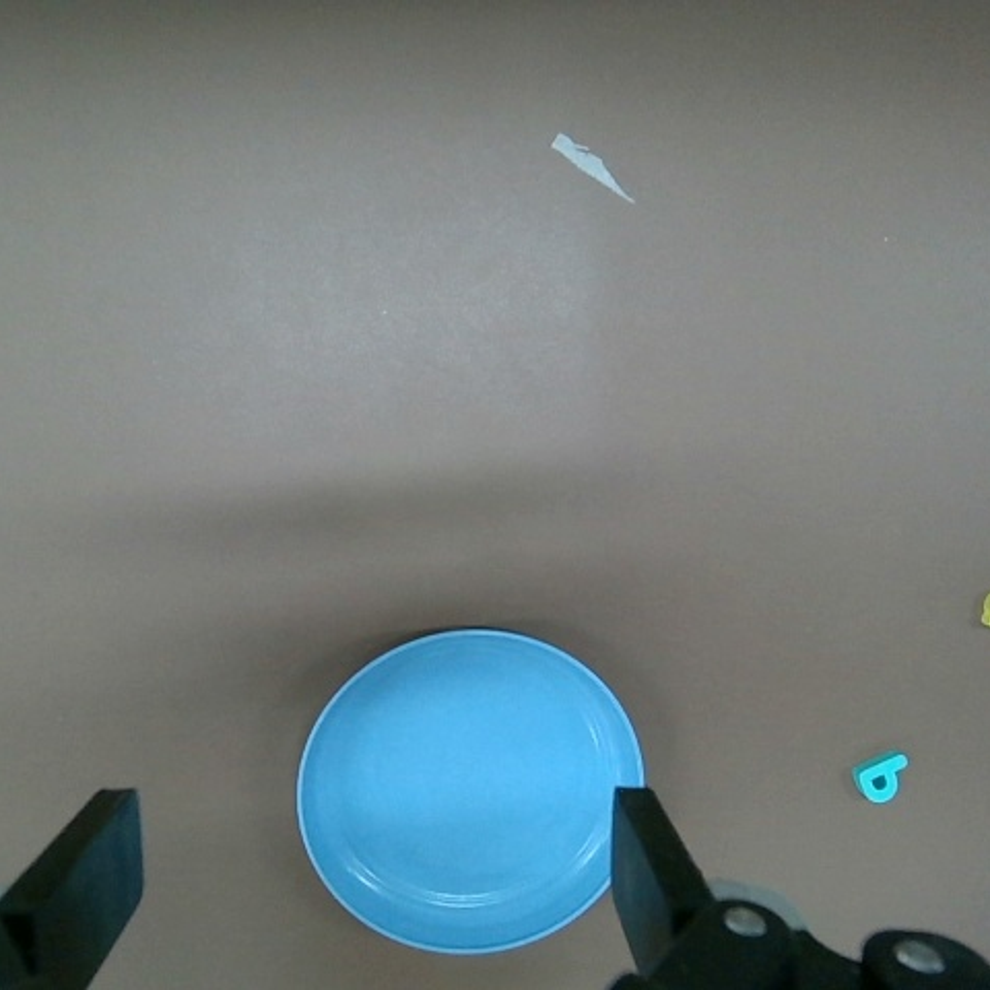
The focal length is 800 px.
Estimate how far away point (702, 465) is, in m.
0.46
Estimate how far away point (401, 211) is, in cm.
42.9
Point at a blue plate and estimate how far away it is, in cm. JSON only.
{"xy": [460, 772], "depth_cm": 47.0}
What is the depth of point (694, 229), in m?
0.44
